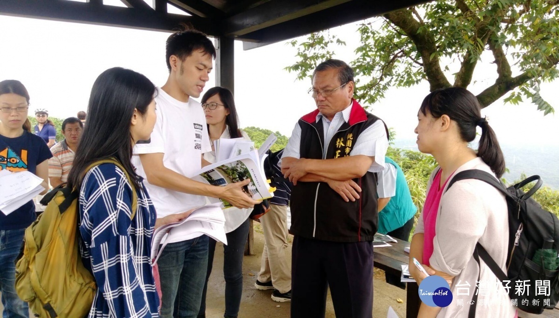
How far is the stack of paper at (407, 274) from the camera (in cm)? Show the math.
Opposite edges: (407, 264), (407, 282)
Real size ≈ 10.1 cm
Apparent size = 282 − 264 = 18 px
Focal length ≈ 350 px
Depth = focal length × real size ÷ apparent size = 350 × 10.1 ÷ 18 = 196.4 cm
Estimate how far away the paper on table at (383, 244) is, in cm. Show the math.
Opposite edges: (372, 245), (391, 245)
Real size ≈ 14.4 cm
Apparent size = 391 − 372 = 19 px
Depth = focal length × real size ÷ apparent size = 350 × 14.4 ÷ 19 = 265.3 cm
